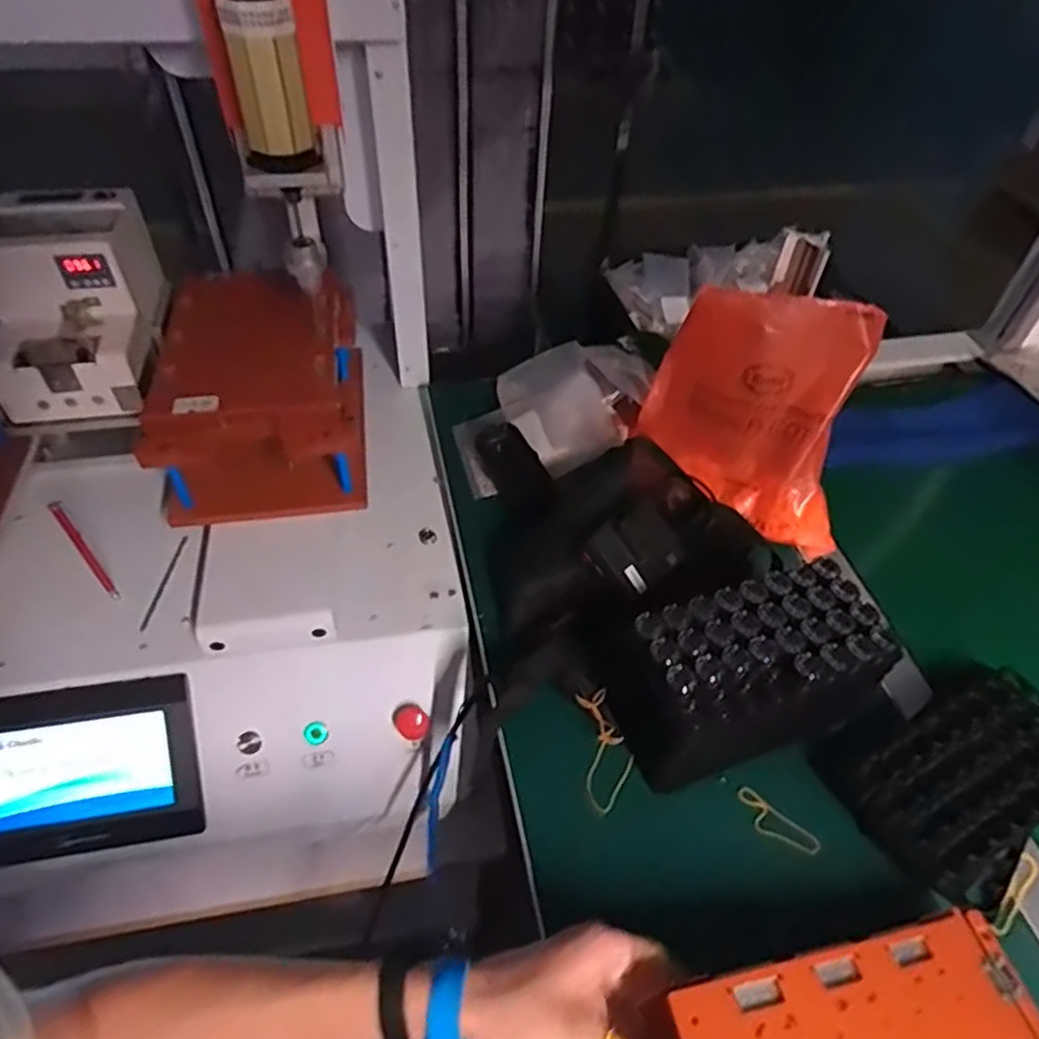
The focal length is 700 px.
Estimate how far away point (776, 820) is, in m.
0.555
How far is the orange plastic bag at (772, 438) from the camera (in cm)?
69.7
